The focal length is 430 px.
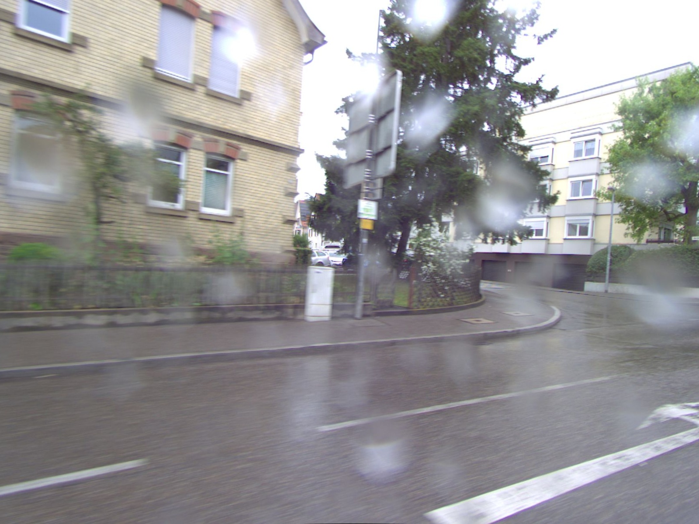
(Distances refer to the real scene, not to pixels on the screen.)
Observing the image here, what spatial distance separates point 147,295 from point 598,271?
2176 cm

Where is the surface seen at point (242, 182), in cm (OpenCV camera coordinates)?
(-288, -207, 1167)

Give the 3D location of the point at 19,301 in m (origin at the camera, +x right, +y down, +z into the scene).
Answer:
(-5.29, 0.60, 6.99)

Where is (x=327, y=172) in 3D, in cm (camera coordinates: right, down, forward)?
(-100, -393, 1962)

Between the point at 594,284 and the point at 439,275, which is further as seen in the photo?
the point at 594,284

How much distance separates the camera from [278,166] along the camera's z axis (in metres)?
12.2

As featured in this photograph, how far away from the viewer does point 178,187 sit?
390 inches

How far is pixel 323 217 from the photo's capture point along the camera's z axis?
18374mm

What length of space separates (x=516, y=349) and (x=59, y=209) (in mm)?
9424

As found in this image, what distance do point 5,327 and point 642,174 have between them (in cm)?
2560

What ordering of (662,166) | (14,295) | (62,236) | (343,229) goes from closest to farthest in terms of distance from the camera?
(14,295) → (62,236) → (343,229) → (662,166)

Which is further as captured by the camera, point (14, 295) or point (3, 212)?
point (3, 212)

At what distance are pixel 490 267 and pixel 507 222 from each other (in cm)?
2408

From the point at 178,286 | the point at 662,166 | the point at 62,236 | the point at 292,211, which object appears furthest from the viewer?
the point at 662,166

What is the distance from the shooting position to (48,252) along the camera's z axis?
752 cm

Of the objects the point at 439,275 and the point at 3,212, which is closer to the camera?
the point at 3,212

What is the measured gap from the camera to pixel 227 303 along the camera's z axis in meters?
8.39

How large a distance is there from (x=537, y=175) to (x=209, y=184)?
38.3 ft

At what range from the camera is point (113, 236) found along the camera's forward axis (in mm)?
9754

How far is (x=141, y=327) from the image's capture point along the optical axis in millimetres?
7475

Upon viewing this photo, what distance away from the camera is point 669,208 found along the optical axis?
24097mm

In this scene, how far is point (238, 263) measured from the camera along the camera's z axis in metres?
10.4

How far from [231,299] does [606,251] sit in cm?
2019
